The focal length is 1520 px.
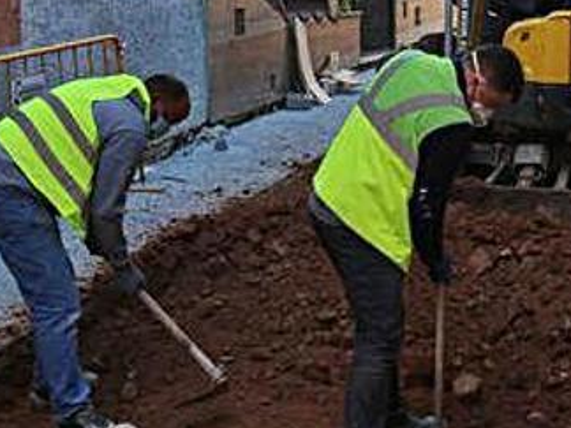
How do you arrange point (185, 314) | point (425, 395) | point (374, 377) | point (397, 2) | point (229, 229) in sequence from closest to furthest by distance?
point (374, 377) → point (425, 395) → point (185, 314) → point (229, 229) → point (397, 2)

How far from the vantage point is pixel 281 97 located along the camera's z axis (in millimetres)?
16533

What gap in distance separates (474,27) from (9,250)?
588cm

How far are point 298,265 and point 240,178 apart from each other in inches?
125

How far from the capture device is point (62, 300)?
5.99m

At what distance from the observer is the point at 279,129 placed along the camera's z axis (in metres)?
14.7

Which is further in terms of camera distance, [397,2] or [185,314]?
[397,2]

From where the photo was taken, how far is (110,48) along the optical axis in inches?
464

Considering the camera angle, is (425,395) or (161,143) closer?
(425,395)

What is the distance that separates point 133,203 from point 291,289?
2.52 meters

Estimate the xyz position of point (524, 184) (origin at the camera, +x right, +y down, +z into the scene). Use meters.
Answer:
(1.72, -0.21, 10.90)

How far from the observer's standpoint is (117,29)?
11.9 m

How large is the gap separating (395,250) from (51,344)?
1535 millimetres

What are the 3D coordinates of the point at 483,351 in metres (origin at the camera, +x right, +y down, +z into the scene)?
(0.91, 0.63, 6.94)

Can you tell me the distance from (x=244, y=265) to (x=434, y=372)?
233 cm

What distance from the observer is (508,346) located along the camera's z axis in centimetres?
701

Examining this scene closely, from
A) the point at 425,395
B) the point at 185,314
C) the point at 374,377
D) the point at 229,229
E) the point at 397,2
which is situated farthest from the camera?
the point at 397,2

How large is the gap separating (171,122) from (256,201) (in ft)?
14.4

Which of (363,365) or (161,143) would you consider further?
(161,143)

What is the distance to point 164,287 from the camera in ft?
27.5

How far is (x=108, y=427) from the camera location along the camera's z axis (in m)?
6.02

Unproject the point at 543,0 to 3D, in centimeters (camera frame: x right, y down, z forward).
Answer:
(188, -156, 1095)

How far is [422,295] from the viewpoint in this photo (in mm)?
7911
